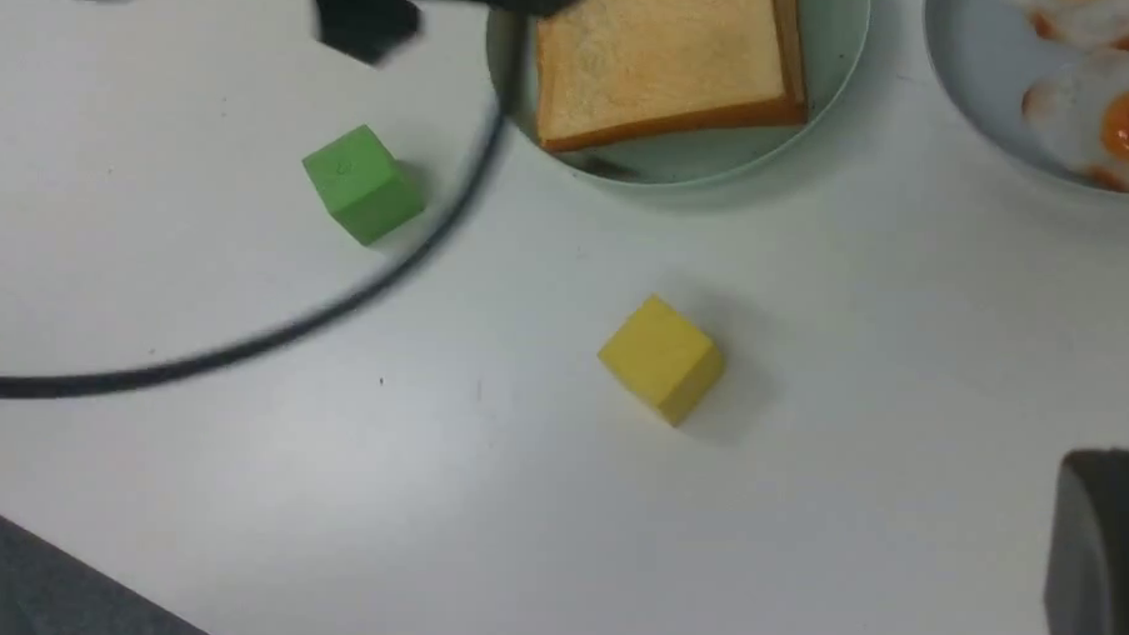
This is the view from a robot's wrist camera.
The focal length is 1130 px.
the yellow block distance from lens = 45.7 centimetres
gripper opening for the yellow block = 4.4 centimetres
